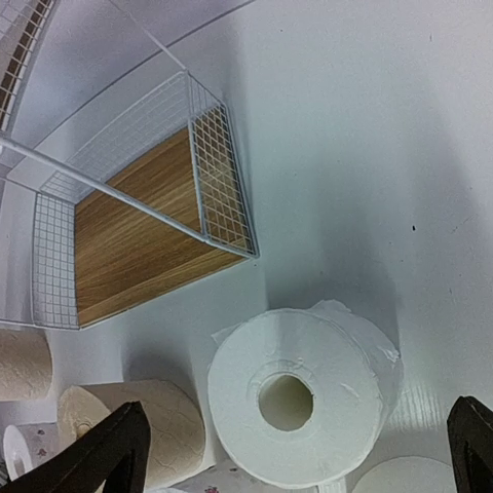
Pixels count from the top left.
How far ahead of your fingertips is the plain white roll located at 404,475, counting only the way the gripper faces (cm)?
7.0 cm.
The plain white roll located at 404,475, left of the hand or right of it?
Right.
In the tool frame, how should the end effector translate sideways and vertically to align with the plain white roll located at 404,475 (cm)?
8.7 cm to the right and 18.5 cm down.
